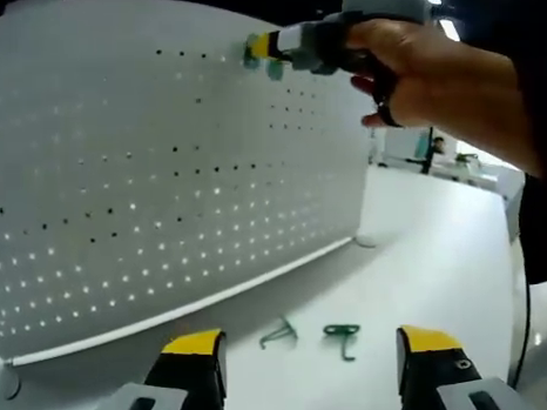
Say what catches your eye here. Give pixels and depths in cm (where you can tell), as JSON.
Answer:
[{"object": "white table", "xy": [433, 233], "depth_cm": 57.0}, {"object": "mounted green hook", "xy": [276, 69], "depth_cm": 29.7}, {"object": "green hook assembly", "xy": [248, 54]}, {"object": "white perforated mounting plate", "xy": [140, 186], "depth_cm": 23.0}]

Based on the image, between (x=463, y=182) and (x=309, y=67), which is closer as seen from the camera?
(x=309, y=67)

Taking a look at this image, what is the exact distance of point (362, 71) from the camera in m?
0.187

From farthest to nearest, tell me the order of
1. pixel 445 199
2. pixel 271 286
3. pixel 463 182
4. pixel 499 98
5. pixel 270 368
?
pixel 463 182 → pixel 445 199 → pixel 271 286 → pixel 270 368 → pixel 499 98

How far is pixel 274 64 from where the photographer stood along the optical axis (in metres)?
0.291

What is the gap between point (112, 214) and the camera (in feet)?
0.706

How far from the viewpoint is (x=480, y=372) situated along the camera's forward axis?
0.160 m

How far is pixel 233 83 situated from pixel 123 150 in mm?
142

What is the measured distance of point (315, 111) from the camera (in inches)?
14.25

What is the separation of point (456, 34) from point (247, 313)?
146.35 inches

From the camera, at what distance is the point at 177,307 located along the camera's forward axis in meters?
0.288

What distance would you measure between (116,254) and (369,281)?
0.366m

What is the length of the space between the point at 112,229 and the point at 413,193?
1158 mm

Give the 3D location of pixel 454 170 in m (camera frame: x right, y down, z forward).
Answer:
(2.394, -0.487, 2.674)

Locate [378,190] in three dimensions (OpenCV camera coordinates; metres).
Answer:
(0.454, -0.064, 1.018)

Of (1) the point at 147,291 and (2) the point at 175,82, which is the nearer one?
(2) the point at 175,82

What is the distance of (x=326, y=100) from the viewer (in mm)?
373

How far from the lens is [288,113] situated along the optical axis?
33.0 cm
